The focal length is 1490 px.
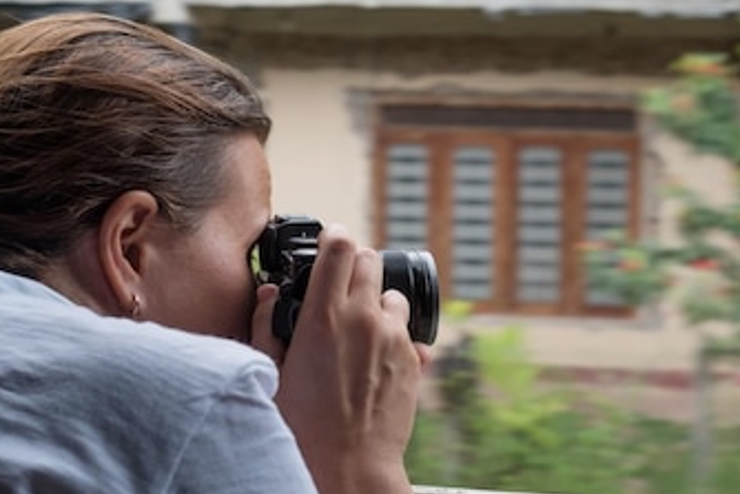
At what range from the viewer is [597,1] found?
447 cm

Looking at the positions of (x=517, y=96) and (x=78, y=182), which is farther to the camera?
(x=517, y=96)

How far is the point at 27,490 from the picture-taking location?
732mm

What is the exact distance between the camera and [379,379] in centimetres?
96

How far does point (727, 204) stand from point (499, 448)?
0.72 meters

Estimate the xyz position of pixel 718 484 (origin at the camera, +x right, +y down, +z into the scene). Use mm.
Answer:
(640, 435, 2724)

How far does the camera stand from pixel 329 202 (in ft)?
14.7

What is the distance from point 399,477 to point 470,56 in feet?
12.8

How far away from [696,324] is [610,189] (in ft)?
4.52

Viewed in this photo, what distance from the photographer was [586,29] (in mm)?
4539

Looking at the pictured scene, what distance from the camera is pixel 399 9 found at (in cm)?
469

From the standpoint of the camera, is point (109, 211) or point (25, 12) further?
point (25, 12)

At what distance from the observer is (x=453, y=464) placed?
2617 mm

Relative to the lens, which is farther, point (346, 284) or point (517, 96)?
point (517, 96)

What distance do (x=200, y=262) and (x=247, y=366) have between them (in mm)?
195

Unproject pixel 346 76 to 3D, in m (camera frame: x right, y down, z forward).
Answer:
(-0.08, -0.55, 4.84)

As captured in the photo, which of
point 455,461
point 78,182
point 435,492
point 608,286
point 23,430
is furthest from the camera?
point 608,286

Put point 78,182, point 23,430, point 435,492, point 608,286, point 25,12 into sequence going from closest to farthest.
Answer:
point 23,430 < point 78,182 < point 435,492 < point 608,286 < point 25,12

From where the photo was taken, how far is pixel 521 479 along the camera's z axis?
2676 mm

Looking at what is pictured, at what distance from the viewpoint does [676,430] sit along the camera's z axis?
2.88 meters

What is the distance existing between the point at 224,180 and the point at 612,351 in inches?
101

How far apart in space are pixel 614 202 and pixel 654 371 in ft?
4.32

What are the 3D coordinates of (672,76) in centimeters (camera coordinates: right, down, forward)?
(75, -42, 364)
